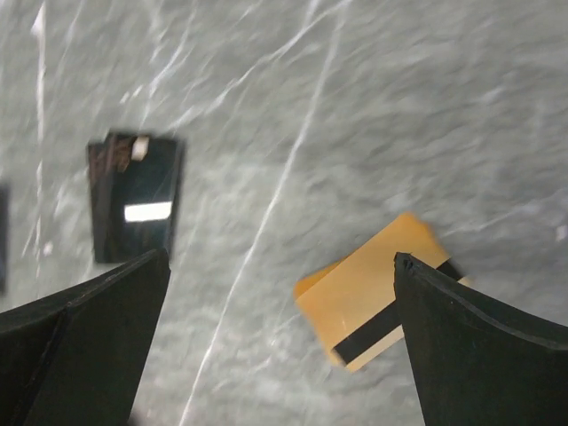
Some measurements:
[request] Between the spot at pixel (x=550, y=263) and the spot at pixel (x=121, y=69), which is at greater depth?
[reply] the spot at pixel (x=121, y=69)
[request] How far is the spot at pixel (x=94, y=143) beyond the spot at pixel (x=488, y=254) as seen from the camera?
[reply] roughly 5.3 cm
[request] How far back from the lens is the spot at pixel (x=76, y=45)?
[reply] roughly 27.3 cm
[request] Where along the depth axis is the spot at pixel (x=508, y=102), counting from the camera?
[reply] roughly 20.9 cm
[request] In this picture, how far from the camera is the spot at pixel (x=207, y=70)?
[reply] roughly 25.0 cm
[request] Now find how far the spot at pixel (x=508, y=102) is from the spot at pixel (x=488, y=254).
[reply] roughly 8.5 cm
